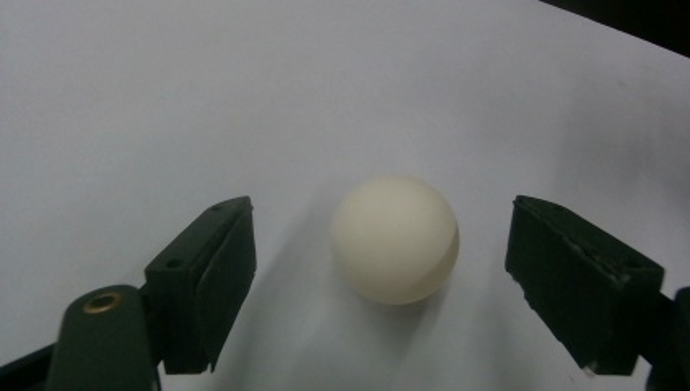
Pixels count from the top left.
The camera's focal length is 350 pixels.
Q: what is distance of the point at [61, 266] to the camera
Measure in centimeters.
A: 11.4cm or so.
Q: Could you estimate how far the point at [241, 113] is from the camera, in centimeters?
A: Maybe 16.6cm.
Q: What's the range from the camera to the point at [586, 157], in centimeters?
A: 18.4cm, roughly.
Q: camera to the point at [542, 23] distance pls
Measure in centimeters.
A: Its depth is about 26.8cm.
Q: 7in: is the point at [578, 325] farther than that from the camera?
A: No
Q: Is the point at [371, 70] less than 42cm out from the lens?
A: Yes
